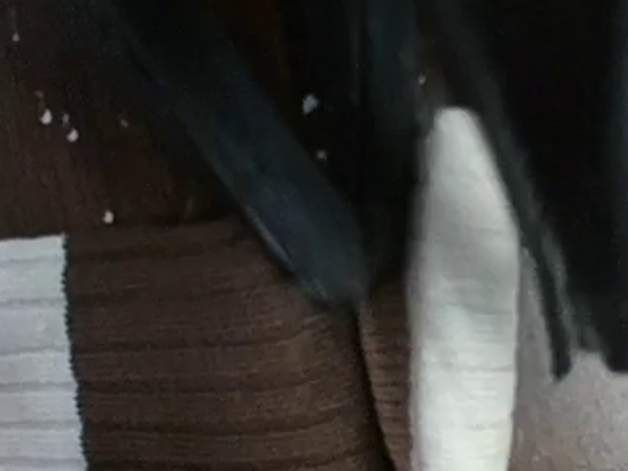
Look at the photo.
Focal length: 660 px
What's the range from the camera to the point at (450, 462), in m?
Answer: About 0.077 m.
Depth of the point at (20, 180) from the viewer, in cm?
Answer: About 10.6 cm.
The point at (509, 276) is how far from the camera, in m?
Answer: About 0.079 m.
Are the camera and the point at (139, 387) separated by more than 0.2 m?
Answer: No.
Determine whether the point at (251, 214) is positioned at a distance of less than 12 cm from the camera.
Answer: Yes.
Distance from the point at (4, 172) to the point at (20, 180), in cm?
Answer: About 0.4 cm.
